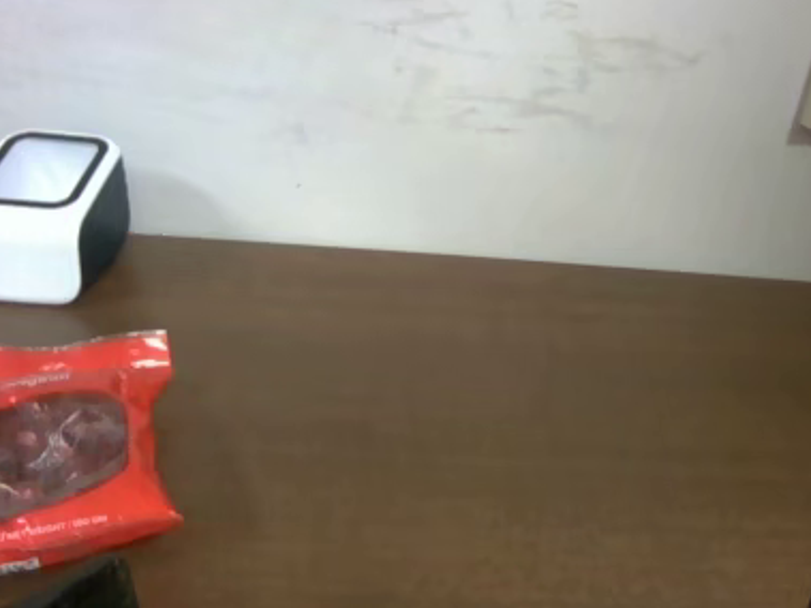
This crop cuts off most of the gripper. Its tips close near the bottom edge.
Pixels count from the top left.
Prompt: The packet located at (43, 495) sits on which side of the fingers, left or right? Reply in plain English.
Response: Measured against the claw, the packet located at (43, 495) lies left.

Prompt: remaining end effector advance to the packet located at (43, 495)? No need to be exact. Reply in plain English.
Response: The fingertips would draw even with the packet located at (43, 495) after a forward move of 6 inches.

